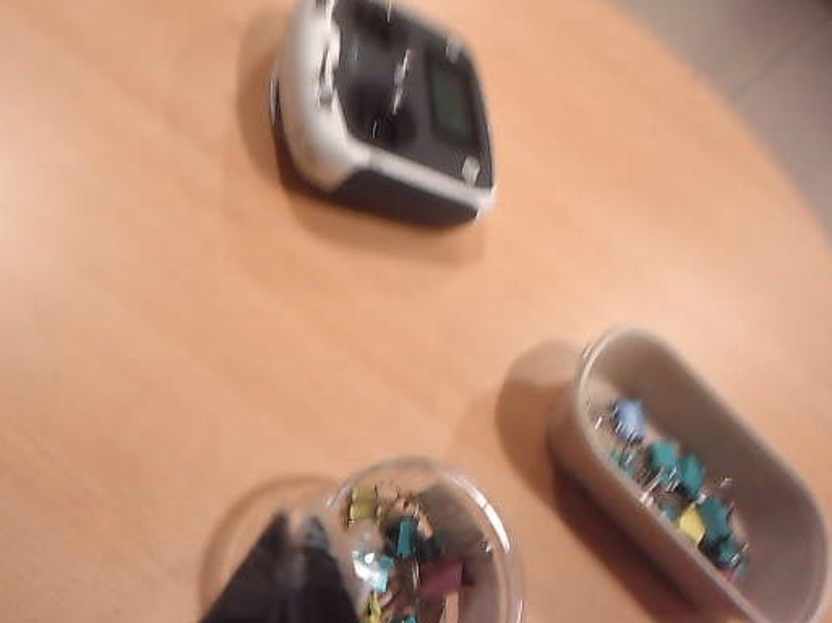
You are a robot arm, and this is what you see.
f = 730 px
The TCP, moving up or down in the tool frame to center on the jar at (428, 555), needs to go 8.8 in down.
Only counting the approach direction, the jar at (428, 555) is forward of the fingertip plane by 6.8 in.
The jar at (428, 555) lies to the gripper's right.
